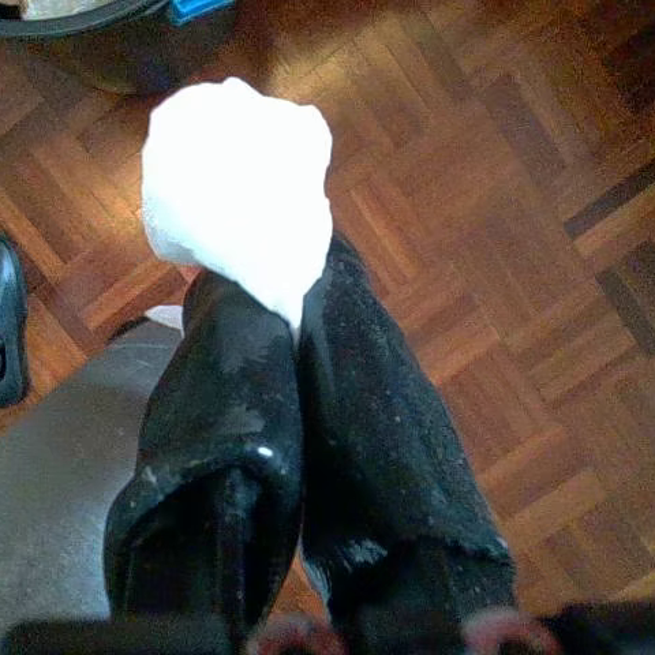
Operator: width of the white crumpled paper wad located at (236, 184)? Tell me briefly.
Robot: It's about 1.0 in across.
